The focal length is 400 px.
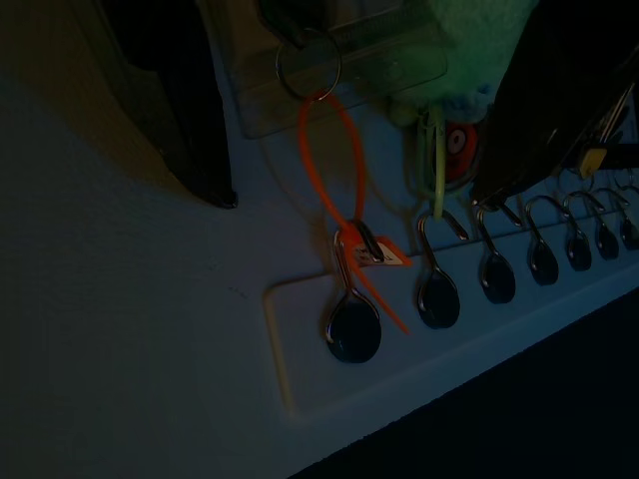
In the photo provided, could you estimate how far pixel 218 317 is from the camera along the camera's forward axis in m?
0.105

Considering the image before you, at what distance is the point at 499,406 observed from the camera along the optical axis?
16.5cm

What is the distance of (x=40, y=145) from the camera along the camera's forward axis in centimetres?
8.7

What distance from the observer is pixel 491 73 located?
118 mm

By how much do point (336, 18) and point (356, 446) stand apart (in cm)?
12.7

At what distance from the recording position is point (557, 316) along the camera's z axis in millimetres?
201

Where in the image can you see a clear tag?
(349, 60)

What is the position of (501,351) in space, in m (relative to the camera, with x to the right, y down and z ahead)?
(0.079, 0.046, 0.172)

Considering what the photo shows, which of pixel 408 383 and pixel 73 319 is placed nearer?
pixel 73 319

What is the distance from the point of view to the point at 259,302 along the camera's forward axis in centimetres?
11.2

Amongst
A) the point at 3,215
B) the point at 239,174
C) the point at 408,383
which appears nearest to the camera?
the point at 3,215

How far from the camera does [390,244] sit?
120 mm

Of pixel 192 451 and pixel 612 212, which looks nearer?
pixel 192 451

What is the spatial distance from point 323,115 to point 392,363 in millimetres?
88

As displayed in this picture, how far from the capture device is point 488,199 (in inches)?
3.95

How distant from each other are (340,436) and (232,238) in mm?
70

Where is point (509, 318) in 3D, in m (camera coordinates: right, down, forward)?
(0.085, 0.033, 0.177)

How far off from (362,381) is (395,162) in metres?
0.081
